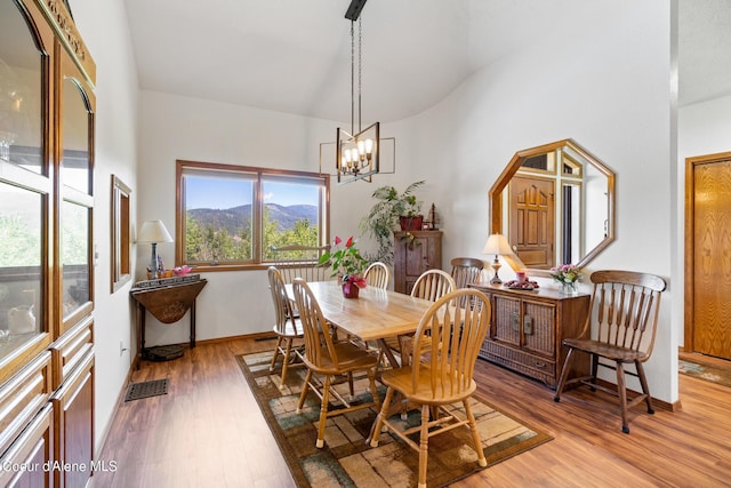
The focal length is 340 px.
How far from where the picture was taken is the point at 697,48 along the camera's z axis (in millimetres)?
3102

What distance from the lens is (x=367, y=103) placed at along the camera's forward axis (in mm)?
4664

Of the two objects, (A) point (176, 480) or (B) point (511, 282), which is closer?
(A) point (176, 480)

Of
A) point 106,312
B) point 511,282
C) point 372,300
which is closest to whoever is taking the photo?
point 106,312

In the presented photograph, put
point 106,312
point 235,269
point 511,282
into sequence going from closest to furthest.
point 106,312, point 511,282, point 235,269

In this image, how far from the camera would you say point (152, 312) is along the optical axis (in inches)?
135

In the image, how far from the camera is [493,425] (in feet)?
7.59

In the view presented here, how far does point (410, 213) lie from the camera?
4.82m

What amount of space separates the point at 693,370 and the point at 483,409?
238 centimetres

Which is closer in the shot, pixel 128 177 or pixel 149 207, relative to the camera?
pixel 128 177

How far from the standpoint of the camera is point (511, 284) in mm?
3385

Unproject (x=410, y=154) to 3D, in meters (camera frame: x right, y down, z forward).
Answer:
(0.69, -1.36, 5.27)

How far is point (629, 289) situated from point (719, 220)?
1.86 metres

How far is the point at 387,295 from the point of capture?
295cm

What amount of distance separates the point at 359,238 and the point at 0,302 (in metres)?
4.26

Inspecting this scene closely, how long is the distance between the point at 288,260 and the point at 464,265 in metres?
2.32

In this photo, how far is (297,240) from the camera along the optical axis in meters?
4.79

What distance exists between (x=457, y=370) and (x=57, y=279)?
6.10 ft

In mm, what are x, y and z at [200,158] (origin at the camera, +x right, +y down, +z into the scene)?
(-1977, -1026, 4129)

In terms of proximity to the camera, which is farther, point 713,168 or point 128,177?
point 713,168

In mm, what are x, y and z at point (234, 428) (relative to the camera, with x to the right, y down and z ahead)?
(-880, 1237, 2318)

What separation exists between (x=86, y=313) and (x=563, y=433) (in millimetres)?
2819

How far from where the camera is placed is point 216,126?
4.21m
